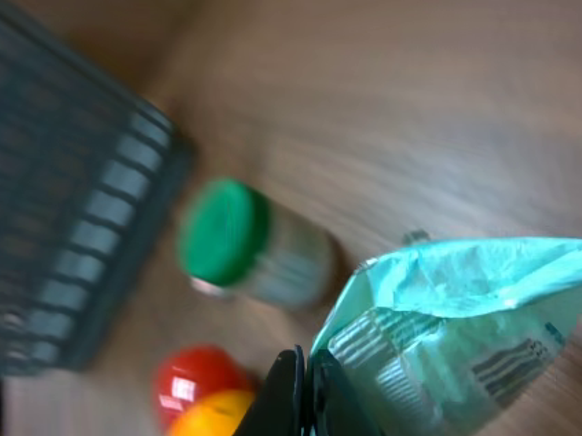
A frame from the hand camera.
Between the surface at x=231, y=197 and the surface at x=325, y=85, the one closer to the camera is the surface at x=231, y=197.
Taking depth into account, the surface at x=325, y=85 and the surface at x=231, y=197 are 7 inches apart.
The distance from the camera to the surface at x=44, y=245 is 19 inches.
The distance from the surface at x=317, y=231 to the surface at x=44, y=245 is 13 inches.
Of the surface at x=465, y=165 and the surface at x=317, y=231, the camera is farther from the surface at x=317, y=231.
